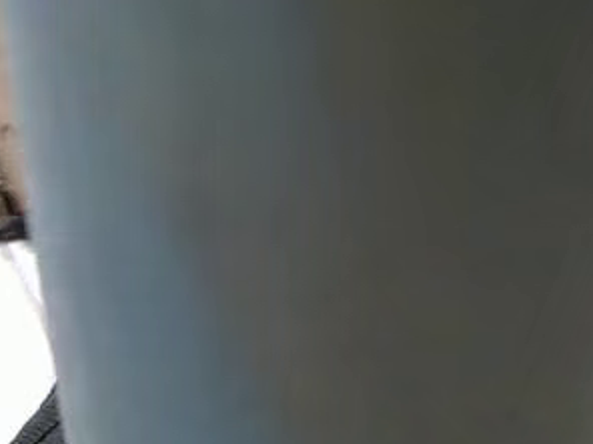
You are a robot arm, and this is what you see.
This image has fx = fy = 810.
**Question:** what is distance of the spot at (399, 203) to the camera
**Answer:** 4.5 centimeters.

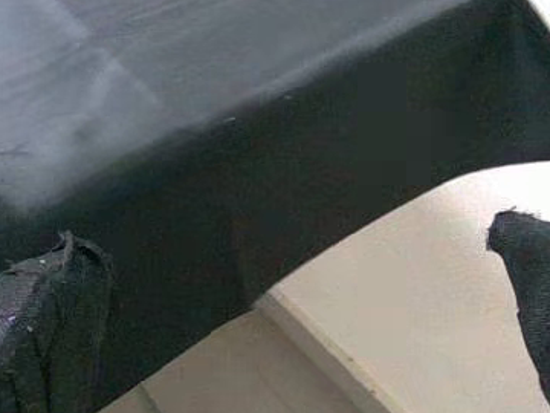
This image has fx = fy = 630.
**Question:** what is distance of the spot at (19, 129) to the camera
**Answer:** 23.5 centimeters.

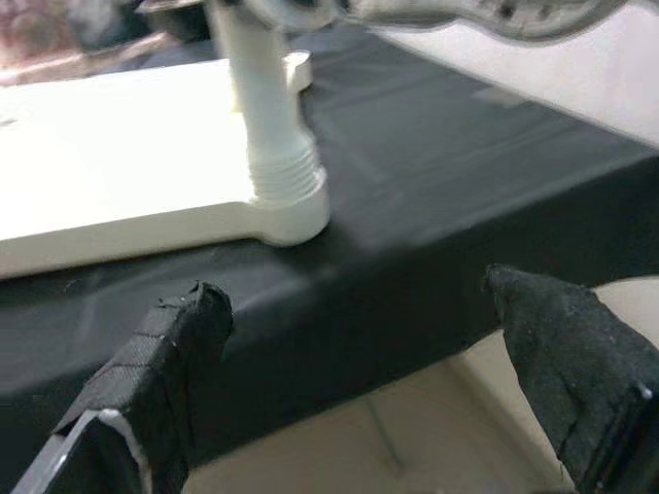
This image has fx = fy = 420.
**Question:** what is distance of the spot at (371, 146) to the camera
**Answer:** 34.8 centimeters.

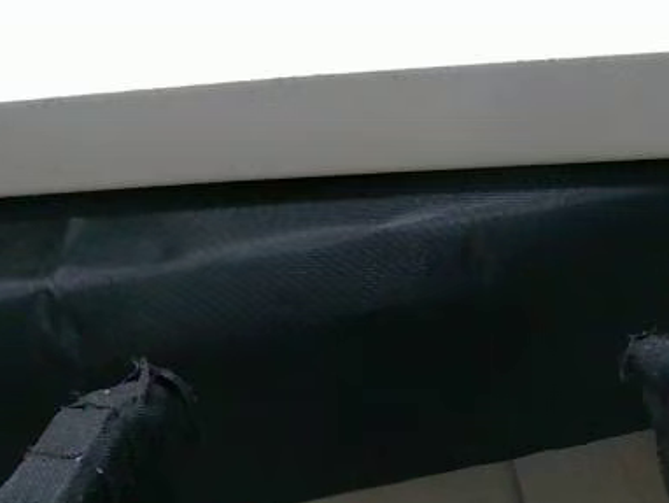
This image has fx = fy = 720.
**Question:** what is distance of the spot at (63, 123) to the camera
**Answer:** 22.0 centimeters.

